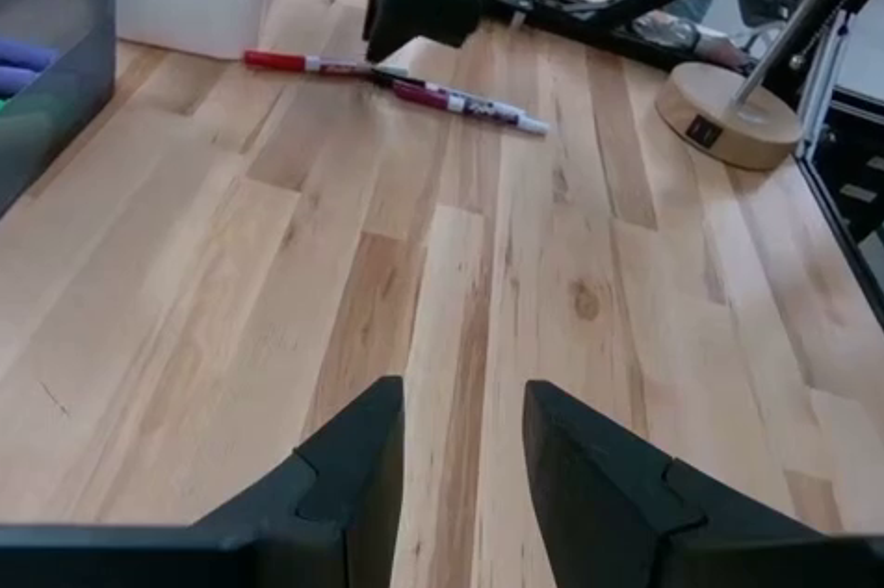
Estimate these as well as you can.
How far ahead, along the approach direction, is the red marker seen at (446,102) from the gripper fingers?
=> About 43.5 centimetres, forward only.
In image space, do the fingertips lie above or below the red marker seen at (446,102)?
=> In the frame, the fingertips are below the red marker seen at (446,102).
